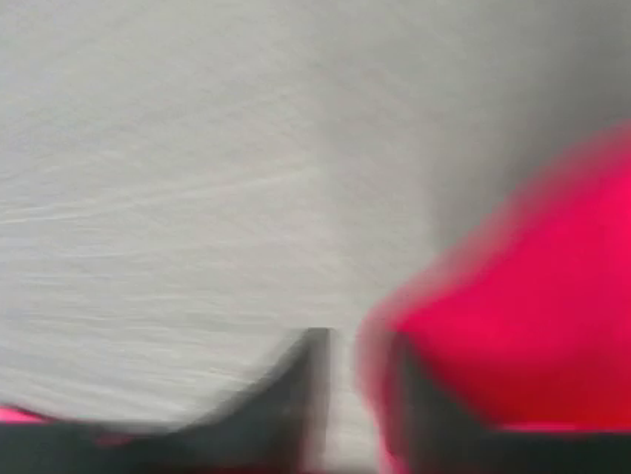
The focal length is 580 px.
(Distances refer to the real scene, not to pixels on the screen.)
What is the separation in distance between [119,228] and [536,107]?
23.2 centimetres

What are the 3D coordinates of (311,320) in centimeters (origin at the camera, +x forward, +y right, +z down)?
(24.8, -0.1, 3.6)

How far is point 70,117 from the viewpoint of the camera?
32.4 cm

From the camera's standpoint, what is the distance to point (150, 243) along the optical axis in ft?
1.009

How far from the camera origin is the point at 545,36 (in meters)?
0.161

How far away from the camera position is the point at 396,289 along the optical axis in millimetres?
216

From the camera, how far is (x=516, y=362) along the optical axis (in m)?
0.142

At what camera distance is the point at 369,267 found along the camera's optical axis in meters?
0.221

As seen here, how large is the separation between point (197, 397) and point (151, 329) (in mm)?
46

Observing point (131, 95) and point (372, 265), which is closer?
point (372, 265)

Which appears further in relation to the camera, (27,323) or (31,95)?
(27,323)

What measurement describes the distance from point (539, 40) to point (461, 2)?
0.090 ft

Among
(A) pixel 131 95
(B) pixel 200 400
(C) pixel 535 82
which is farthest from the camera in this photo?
(B) pixel 200 400

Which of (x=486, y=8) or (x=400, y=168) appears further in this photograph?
(x=400, y=168)

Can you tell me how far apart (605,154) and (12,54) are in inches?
12.65

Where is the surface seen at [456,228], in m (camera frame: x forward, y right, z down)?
(0.194, 0.048, -0.003)

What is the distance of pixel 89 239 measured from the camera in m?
0.344

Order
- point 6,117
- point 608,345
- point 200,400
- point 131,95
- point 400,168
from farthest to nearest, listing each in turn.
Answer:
point 6,117
point 200,400
point 131,95
point 400,168
point 608,345

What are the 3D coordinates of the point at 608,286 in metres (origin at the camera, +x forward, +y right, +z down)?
(0.139, 0.073, 0.012)

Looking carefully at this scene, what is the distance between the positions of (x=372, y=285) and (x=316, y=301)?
3.1 centimetres

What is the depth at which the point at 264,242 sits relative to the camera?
0.832 ft

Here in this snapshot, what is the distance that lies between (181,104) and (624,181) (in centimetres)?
19.1

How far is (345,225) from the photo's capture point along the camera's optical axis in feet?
0.733
